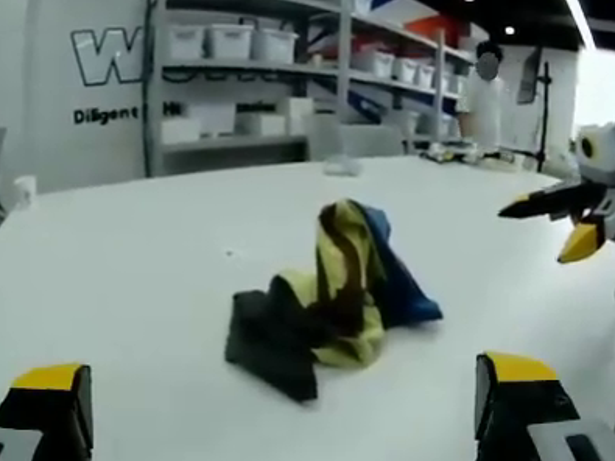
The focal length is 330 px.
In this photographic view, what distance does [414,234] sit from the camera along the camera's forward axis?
0.658 metres

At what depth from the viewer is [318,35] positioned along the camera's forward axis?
2.917 meters

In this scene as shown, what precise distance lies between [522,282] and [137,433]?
0.577 m

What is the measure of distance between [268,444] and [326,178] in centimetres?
91.3

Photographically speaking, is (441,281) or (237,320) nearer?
(237,320)

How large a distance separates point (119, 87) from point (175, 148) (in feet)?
2.747

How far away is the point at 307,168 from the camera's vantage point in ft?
3.860

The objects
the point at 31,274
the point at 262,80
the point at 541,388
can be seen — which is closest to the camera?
the point at 541,388

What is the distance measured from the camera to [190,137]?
6.714 feet

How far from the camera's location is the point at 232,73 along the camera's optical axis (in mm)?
2596

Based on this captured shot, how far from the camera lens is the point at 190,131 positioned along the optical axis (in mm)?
2032

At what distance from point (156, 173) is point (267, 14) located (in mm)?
1769

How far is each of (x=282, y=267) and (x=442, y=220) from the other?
440mm

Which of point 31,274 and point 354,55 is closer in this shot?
point 31,274

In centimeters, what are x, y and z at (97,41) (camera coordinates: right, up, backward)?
(-158.8, 142.6, -183.0)

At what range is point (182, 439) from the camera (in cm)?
21.7

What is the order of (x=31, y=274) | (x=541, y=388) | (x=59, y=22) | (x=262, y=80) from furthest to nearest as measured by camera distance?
(x=262, y=80)
(x=59, y=22)
(x=31, y=274)
(x=541, y=388)

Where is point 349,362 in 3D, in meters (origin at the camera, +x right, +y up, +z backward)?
(0.044, -0.135, -0.320)

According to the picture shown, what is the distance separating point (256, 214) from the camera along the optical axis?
715 mm

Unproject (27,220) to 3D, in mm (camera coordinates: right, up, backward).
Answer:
(-669, 12, -582)

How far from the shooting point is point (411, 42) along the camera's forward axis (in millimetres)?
3144

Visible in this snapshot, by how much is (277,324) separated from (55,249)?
0.451m

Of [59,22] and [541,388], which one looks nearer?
[541,388]
